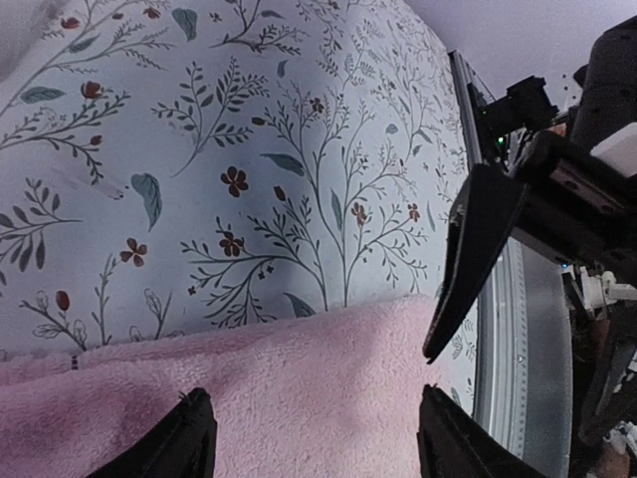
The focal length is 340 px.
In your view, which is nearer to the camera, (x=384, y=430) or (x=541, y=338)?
(x=384, y=430)

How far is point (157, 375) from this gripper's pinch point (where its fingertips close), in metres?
0.059

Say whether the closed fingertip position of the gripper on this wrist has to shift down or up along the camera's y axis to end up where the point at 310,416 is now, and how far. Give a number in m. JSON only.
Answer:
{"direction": "down", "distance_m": 0.034}

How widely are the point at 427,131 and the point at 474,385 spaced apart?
0.275 m

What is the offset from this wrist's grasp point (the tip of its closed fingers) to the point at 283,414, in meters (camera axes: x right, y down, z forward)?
(-0.015, 0.028, 0.042)

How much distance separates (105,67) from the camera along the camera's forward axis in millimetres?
143

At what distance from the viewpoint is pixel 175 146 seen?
0.529ft

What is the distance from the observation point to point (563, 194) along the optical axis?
0.114m

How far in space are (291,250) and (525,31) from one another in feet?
2.354

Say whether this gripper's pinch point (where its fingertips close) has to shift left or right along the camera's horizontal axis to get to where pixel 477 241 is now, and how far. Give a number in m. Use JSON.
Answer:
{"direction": "right", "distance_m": 0.058}

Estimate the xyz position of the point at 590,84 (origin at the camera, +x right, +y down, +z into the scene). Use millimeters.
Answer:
(145, -79, 126)

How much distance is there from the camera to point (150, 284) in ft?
0.445

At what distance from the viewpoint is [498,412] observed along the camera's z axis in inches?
11.98

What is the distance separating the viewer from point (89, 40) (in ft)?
0.454

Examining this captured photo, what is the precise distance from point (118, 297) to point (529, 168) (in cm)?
17.6

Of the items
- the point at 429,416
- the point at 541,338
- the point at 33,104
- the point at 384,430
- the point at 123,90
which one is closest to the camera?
the point at 429,416

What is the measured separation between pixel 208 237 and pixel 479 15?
693 millimetres

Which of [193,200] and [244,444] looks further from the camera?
[193,200]

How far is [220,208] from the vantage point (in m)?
0.169

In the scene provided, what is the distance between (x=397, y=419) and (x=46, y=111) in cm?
25.6

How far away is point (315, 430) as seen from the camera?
5.69 inches

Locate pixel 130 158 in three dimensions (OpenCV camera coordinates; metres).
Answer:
(-0.089, -0.036, 0.144)

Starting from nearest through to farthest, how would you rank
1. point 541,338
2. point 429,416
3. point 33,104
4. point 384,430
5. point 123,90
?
point 429,416 < point 33,104 < point 123,90 < point 384,430 < point 541,338

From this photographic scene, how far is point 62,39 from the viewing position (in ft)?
0.418

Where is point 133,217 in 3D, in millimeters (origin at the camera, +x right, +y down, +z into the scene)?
(-82, -8, 138)

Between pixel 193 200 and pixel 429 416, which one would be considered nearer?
pixel 429 416

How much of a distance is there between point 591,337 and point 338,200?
3.756ft
